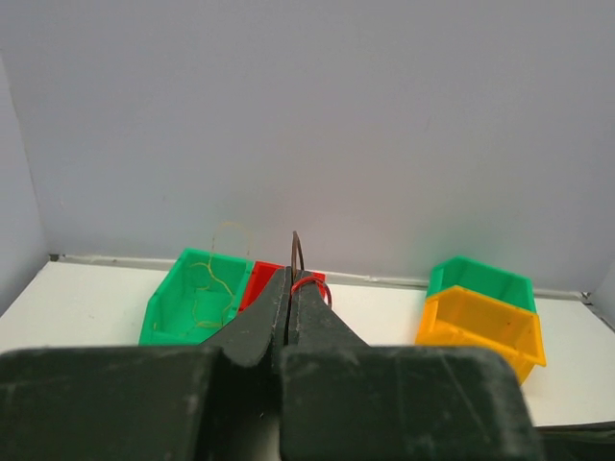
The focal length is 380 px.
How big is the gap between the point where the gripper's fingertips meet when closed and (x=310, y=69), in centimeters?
51.0

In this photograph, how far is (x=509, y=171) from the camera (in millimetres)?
702

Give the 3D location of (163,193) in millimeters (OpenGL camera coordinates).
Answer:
(-260, 75, -665)

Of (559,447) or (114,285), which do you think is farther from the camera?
(114,285)

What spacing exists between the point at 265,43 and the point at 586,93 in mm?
548

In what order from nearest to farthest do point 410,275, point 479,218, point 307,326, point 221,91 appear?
point 307,326, point 221,91, point 479,218, point 410,275

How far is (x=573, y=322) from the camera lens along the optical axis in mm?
769

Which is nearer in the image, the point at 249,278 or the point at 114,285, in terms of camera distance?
the point at 249,278

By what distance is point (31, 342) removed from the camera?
513 millimetres

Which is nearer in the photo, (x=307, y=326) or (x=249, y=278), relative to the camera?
(x=307, y=326)

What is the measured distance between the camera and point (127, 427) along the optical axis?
3.0 cm

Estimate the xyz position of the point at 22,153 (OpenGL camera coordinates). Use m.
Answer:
(-0.461, 0.133, -0.596)

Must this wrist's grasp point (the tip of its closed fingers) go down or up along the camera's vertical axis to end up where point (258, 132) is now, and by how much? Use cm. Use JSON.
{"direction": "up", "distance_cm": 18.9}

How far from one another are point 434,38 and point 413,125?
0.437 ft

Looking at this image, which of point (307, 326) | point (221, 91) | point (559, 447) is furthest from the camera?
point (221, 91)

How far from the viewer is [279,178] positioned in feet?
2.20

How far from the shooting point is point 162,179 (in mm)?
651

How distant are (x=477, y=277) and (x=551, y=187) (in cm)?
22.4

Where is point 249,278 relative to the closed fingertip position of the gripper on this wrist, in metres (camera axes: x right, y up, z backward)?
(-0.090, -0.050, -0.442)

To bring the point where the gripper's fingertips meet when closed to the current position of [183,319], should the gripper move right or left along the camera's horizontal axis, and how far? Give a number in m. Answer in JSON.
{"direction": "left", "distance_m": 0.196}

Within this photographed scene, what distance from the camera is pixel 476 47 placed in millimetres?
583

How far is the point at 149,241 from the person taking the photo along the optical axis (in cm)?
71.3

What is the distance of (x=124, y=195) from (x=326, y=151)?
364mm

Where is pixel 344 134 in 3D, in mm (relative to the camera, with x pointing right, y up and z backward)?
(58, 172, -639)

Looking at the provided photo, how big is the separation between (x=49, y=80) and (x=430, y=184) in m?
0.65

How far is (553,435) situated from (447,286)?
508 mm

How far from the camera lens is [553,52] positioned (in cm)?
59.6
